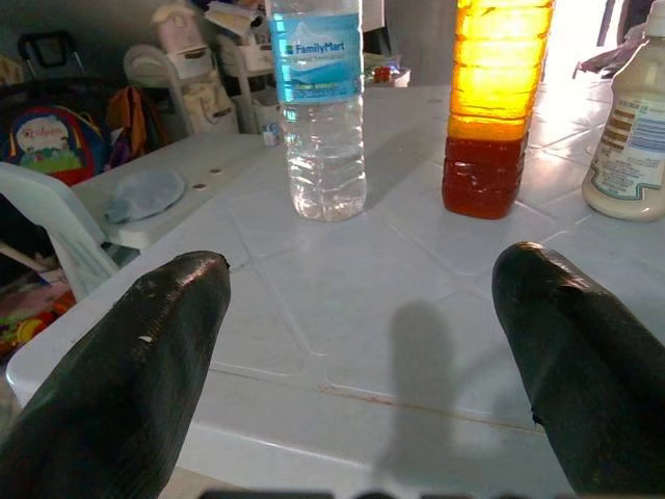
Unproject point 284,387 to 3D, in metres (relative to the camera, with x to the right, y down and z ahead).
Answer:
(-0.025, 0.070, 0.209)

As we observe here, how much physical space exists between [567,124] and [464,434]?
18.79 inches

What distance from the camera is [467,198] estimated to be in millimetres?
325

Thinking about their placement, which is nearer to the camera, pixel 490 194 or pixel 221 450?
pixel 221 450

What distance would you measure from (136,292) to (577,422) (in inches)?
3.03

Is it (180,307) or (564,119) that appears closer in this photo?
(180,307)

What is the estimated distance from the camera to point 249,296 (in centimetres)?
27.3

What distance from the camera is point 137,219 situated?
3.126 feet

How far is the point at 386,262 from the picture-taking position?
30.0cm

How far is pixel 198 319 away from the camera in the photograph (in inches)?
3.23

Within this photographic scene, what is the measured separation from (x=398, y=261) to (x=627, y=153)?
17.2 centimetres

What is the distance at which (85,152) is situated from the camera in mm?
1274

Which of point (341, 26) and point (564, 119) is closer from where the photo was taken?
point (341, 26)

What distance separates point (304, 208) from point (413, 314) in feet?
0.458

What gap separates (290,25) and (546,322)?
0.832ft

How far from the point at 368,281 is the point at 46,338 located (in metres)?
0.200

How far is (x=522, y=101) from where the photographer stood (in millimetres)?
282

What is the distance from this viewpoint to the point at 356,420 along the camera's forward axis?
0.624 ft

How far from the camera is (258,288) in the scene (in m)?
0.281

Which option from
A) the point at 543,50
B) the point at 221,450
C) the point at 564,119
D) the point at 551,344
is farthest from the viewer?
the point at 564,119

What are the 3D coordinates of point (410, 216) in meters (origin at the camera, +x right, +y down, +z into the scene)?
(0.064, -0.025, 0.355)

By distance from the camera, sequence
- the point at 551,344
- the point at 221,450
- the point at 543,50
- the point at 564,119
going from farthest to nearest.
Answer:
the point at 564,119, the point at 543,50, the point at 221,450, the point at 551,344

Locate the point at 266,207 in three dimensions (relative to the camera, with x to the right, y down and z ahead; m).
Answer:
(-0.063, -0.036, 0.389)
